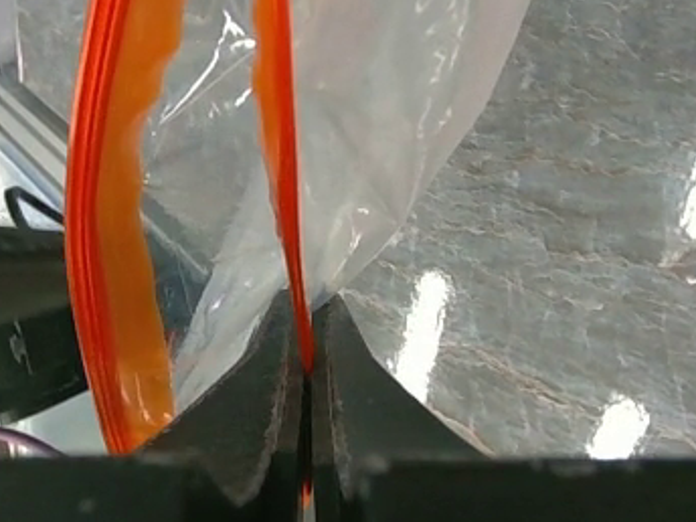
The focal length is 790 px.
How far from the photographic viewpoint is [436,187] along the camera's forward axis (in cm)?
32.6

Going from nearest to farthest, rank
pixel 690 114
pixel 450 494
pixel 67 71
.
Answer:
pixel 450 494 < pixel 690 114 < pixel 67 71

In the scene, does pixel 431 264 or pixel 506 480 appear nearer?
pixel 506 480

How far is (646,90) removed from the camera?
24.7 cm

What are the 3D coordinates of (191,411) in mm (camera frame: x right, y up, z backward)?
(-18, -17, -90)

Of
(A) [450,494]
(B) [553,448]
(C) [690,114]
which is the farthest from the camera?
(B) [553,448]

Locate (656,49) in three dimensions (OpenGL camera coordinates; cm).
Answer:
(9.5, 6.5, -24.1)

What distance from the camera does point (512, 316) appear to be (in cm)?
31.7

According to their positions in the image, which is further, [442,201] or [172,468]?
[442,201]

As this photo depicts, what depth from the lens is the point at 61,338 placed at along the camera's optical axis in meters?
0.454

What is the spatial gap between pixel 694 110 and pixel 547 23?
0.058m

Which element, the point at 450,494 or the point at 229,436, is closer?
the point at 450,494

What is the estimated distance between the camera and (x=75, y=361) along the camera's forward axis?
0.460m

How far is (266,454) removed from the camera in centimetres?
7.7

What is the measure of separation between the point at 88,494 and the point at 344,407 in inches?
2.31

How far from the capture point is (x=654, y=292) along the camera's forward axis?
268 mm

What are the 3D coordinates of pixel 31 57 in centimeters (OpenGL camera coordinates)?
(-25.0, 16.0, -60.3)

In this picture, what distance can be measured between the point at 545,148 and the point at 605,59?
0.040 meters

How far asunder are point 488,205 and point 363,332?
0.361 feet

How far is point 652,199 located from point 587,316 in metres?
0.053

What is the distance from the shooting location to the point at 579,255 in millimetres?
286

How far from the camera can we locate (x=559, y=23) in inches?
10.31
